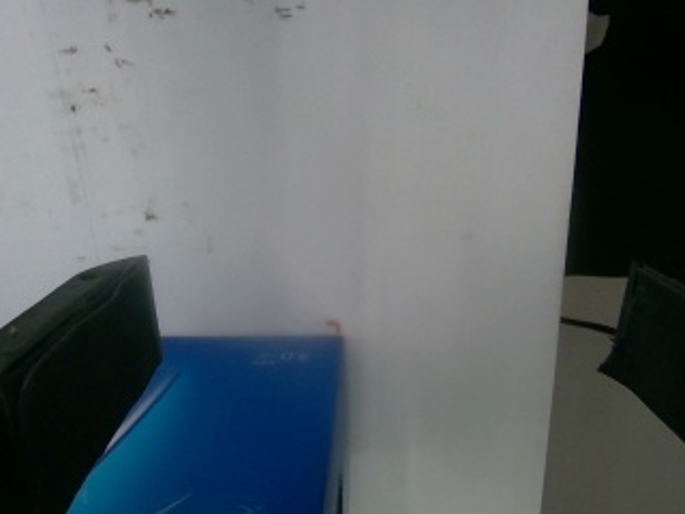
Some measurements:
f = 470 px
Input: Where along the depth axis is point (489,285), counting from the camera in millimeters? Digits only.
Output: 294
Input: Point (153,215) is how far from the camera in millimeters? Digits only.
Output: 291
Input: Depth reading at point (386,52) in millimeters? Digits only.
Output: 257
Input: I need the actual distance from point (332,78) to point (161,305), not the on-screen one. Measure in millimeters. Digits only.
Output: 183
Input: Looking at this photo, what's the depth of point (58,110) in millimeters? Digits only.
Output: 275
